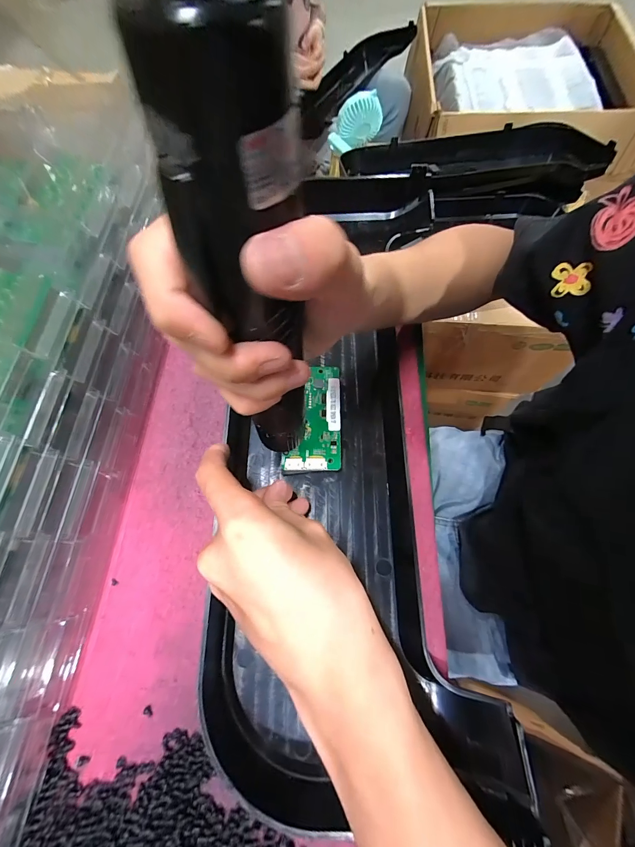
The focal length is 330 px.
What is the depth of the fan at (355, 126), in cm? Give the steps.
Opposite edges: (373, 90), (340, 155)
Real size ~ 16.6 cm
Apparent size = sqrt((373 - 340)**2 + (155 - 90)**2) = 73 px
Depth = focal length * real size / apparent size = 330 * 16.6 / 73 = 75.0 cm
